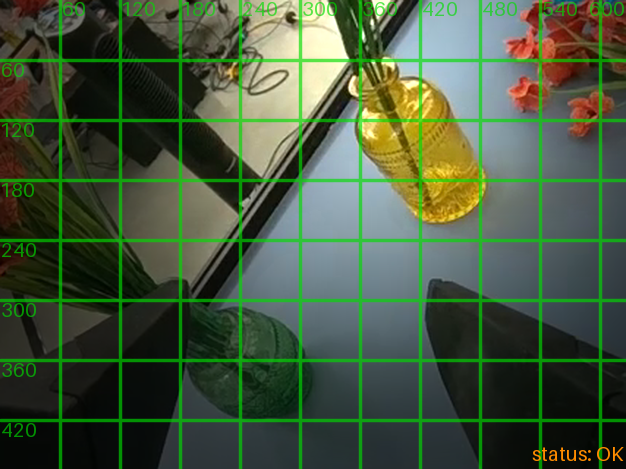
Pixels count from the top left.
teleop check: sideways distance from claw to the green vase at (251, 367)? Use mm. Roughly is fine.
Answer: 21 to the left
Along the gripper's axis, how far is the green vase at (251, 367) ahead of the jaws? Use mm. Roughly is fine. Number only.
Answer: 158
